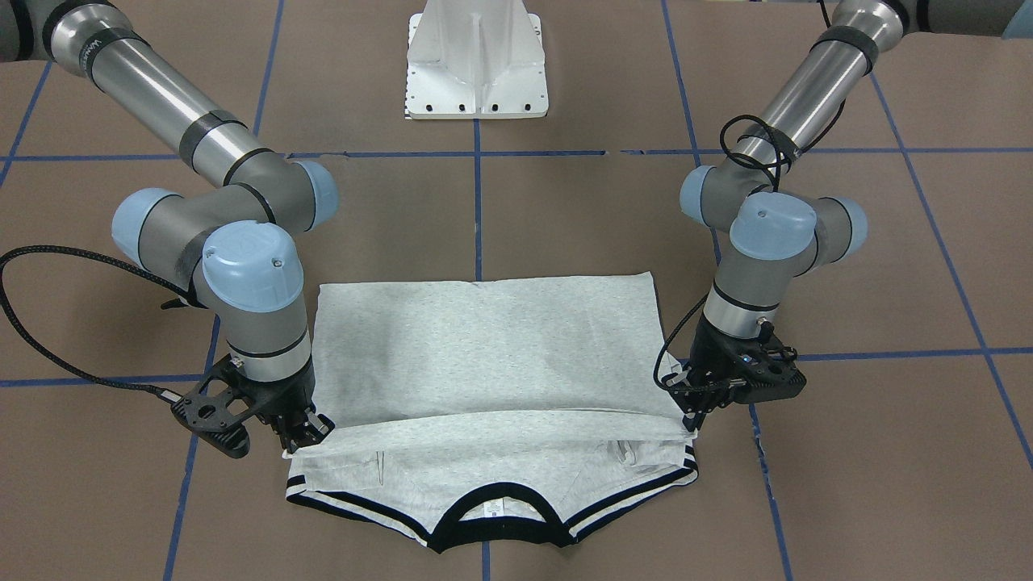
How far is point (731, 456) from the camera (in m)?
0.798
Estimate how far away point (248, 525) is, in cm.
73.1
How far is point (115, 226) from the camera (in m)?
0.516
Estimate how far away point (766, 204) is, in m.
0.568
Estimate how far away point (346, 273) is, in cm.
88.8
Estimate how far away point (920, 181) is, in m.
1.019
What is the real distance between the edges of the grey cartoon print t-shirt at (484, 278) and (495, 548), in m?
0.386
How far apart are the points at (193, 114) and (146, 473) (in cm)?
48.2
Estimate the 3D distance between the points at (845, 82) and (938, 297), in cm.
43.6
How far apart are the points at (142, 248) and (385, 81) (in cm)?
67.1
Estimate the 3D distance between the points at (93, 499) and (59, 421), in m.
0.128
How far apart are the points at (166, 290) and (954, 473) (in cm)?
120.2
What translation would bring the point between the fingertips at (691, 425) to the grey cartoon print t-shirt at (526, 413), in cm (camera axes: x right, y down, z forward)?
-22.6, -1.7, -0.3
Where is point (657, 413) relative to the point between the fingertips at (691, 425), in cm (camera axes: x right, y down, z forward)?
-4.3, -1.3, 1.6
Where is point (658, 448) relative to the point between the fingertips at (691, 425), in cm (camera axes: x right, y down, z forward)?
-4.3, 3.3, 0.7
